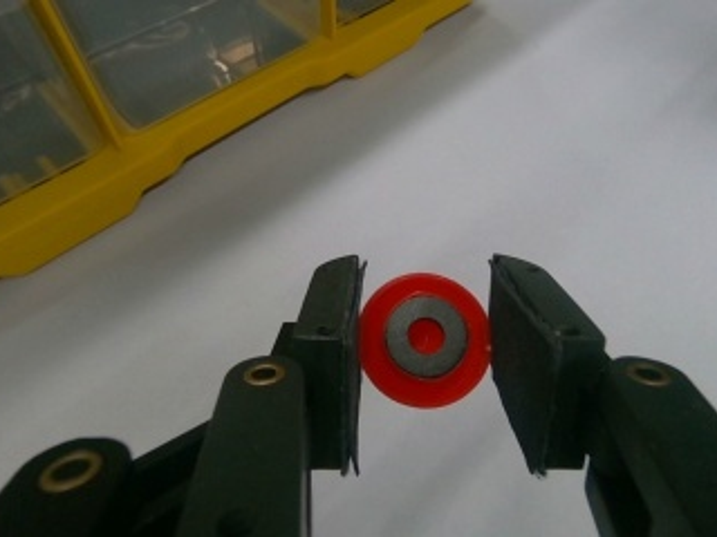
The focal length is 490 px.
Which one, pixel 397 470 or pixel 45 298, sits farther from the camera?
pixel 45 298

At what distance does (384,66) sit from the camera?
0.928ft

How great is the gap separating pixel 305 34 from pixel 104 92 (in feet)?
0.339

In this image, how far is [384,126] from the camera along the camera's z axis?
0.837 feet

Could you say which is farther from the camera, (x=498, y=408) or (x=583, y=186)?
(x=583, y=186)

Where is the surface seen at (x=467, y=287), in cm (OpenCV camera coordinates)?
(4.6, 0.8, 20.4)

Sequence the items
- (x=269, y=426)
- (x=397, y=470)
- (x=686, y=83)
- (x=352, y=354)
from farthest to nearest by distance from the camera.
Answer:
(x=686, y=83)
(x=397, y=470)
(x=352, y=354)
(x=269, y=426)

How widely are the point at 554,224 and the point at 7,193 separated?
0.746ft

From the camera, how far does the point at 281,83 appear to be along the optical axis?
24.0 centimetres

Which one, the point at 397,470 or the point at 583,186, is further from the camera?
the point at 583,186

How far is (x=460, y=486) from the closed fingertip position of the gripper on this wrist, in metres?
0.084

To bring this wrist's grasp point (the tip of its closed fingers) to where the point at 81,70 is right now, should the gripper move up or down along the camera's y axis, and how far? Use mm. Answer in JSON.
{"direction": "up", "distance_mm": 78}

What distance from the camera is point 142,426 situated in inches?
6.71

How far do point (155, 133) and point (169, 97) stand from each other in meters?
0.017

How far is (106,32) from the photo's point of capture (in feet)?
0.582

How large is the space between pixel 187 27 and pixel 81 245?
0.332 ft

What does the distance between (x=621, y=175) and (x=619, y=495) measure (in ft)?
0.717

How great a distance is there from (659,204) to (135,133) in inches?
9.61

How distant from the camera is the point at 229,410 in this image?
0.064 metres

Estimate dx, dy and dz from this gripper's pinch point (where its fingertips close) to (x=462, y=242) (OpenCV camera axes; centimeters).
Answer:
(3.3, -1.9, 10.3)

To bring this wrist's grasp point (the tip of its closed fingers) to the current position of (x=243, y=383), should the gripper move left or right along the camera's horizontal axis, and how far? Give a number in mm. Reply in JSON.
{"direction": "left", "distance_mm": 30}

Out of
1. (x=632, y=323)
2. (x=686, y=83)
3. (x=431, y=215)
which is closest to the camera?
(x=632, y=323)

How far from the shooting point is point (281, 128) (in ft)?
0.827

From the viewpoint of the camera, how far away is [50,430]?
6.65 inches

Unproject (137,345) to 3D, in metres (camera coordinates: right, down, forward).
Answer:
(-0.083, 0.029, 0.186)

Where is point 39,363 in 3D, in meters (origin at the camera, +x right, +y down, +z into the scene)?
(-0.117, 0.035, 0.182)

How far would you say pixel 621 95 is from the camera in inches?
10.83
